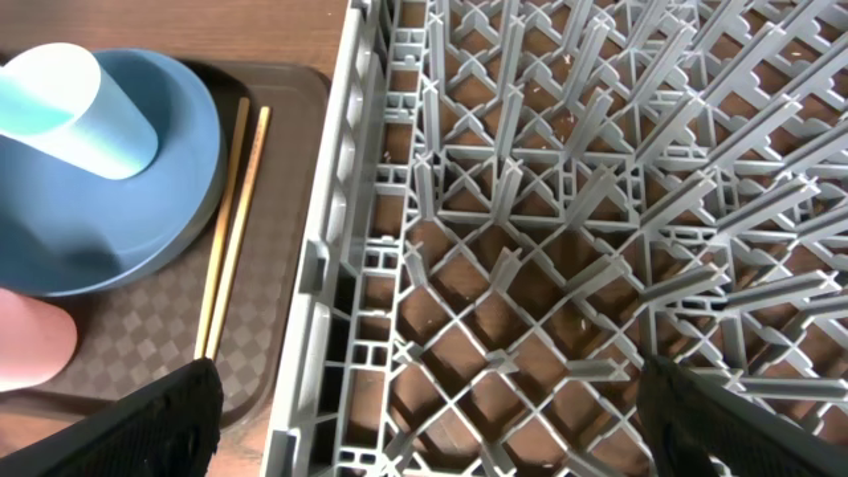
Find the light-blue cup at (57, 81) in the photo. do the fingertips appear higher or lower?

lower

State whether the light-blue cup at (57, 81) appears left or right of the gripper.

left

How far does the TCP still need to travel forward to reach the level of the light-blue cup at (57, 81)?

0.251 m

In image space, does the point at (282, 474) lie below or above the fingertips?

below

